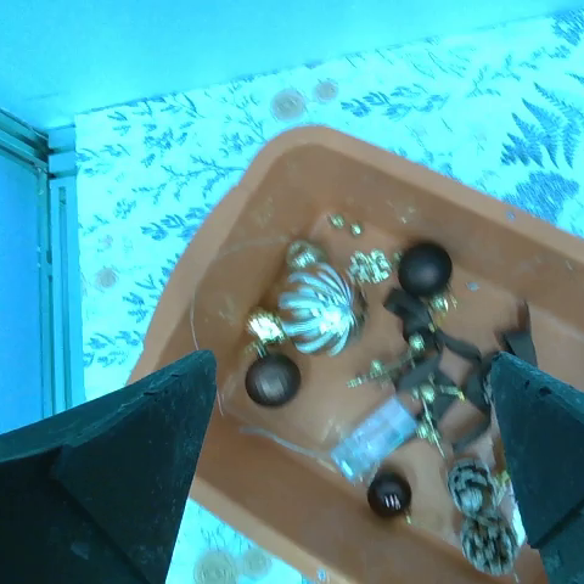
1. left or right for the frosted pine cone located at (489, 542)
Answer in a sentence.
With respect to the fingers, the frosted pine cone located at (489, 542) is located on the right.
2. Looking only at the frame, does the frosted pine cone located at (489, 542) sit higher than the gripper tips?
No.
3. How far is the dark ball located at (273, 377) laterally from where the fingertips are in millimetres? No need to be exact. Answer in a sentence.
Seen from the wrist camera, the dark ball located at (273, 377) is offset from the fingertips by 68 millimeters left.
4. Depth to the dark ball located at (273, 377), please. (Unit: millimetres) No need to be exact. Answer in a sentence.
The camera is separated from the dark ball located at (273, 377) by 393 millimeters.
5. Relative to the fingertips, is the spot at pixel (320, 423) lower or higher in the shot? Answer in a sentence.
In the shot, the spot at pixel (320, 423) appears lower than the fingertips.
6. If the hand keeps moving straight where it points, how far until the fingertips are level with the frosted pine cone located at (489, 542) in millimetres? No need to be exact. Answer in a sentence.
The axial distance from the jaws to the frosted pine cone located at (489, 542) is 8 millimeters.
